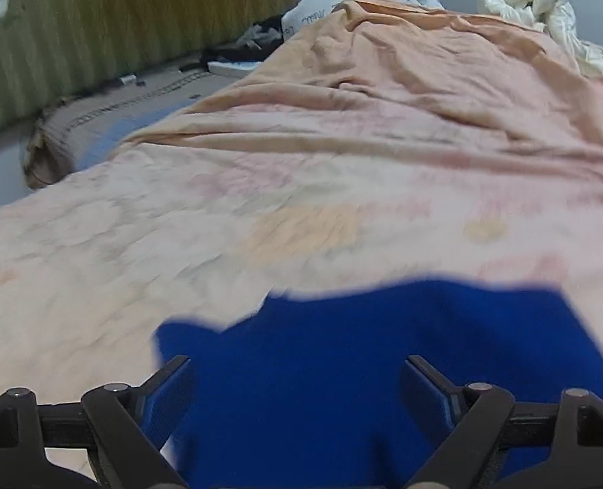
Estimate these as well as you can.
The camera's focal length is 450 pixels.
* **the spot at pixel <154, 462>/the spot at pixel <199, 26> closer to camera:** The spot at pixel <154, 462>
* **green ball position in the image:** Not found
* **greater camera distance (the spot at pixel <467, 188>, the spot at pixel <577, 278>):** The spot at pixel <467, 188>
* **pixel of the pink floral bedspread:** <244, 230>
